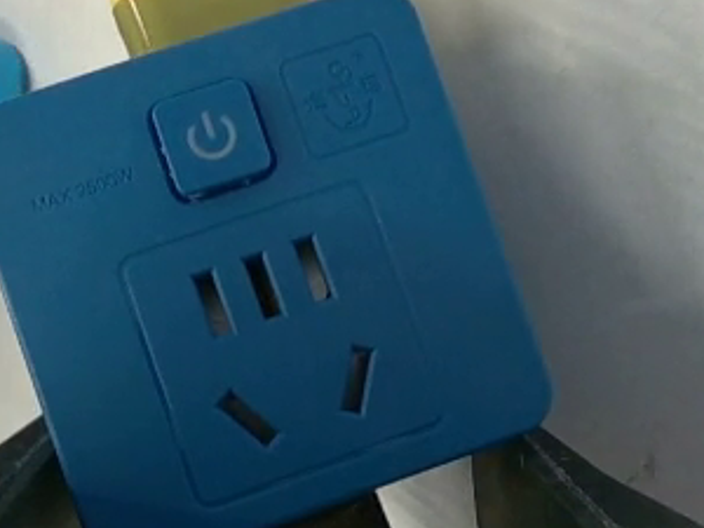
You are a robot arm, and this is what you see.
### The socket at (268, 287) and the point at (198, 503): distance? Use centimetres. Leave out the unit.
2.6

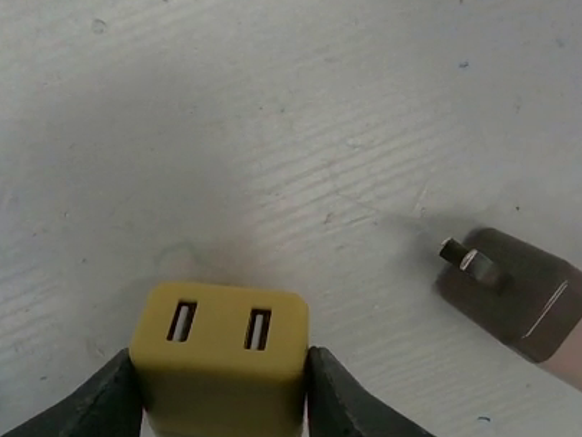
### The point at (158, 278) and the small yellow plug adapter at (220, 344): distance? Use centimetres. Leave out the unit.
3.9

